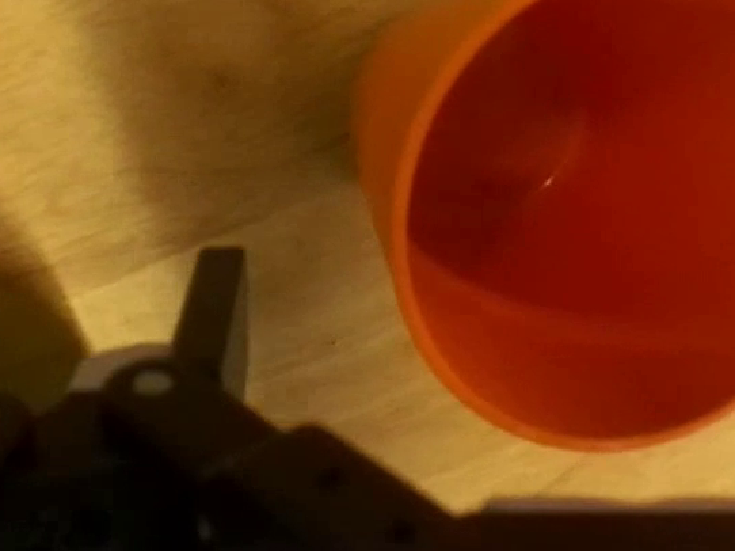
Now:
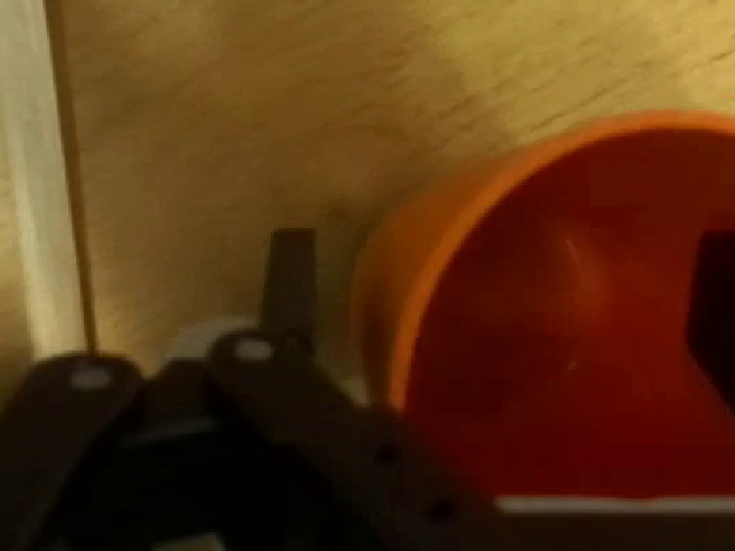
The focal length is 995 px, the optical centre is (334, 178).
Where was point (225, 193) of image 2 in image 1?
[116, 53]
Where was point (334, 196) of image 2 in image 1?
[218, 64]
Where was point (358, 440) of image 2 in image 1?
on the gripper
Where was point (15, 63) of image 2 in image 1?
out of view
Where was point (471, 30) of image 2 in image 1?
out of view
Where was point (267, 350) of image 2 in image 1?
on the gripper
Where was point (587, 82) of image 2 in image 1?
out of view
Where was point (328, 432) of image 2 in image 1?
on the gripper
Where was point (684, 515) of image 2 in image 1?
on the gripper
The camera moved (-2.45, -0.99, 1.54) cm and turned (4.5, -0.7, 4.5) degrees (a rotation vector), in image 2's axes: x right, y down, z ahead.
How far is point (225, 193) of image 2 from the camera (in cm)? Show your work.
Match in image 1: (116, 53)
Lens distortion: small
Corrected for the turn = (116, 53) rotated by (-4.5, 0.7, -4.5) degrees = (124, 149)
Shift in x = 124 - 225 = -101 px
Pixels from centre = 124 - 334 = -210 px
Depth = (focal length * move right - pixels from centre * move ahead) / shift = (995 * (-2.45) - (-210) * 1.54) / (-101) = (-2437.75 - (-323.4)) / (-101) = -2114.35 / (-101) = 20.9 cm
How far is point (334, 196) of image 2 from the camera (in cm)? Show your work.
Match in image 1: (218, 64)
Lens distortion: small
Corrected for the turn = (218, 64) rotated by (-4.5, 0.7, -4.5) degrees = (225, 152)
Shift in x = 225 - 334 = -109 px
Pixels from centre = 225 - 334 = -109 px
Depth = (focal length * move right - pixels from centre * move ahead) / shift = (995 * (-2.45) - (-109) * 1.54) / (-109) = (-2437.75 - (-167.86)) / (-109) = -2269.89 / (-109) = 20.8 cm
